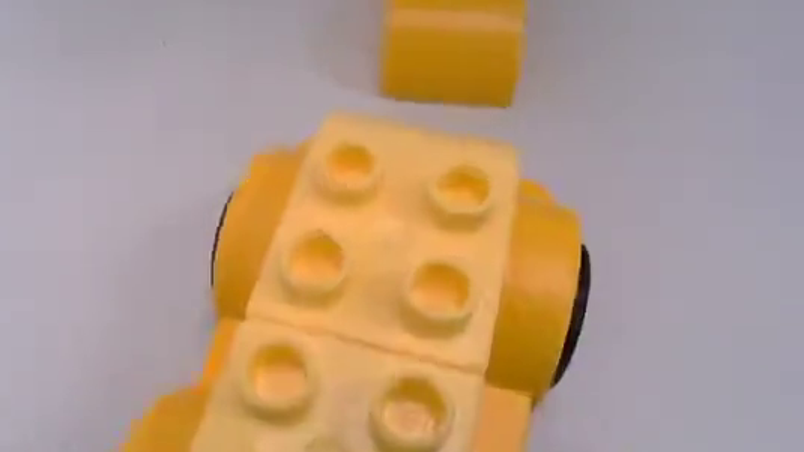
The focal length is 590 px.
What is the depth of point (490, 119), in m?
0.144
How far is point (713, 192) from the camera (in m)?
0.132
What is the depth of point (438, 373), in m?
0.072
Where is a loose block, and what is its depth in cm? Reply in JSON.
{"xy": [453, 57], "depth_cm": 13.8}
